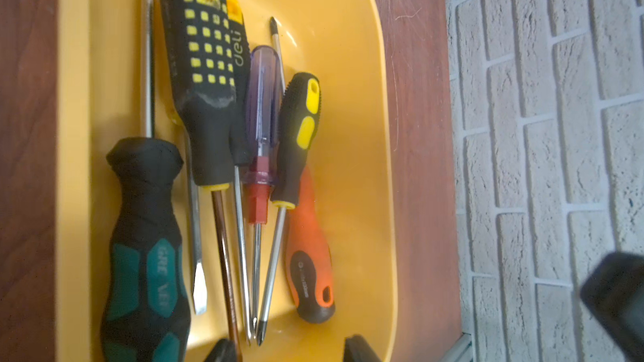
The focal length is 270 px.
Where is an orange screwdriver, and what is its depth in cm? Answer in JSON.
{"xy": [307, 251], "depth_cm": 17.0}
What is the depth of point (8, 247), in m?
0.098
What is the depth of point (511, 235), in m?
0.480
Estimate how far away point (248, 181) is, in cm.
15.6
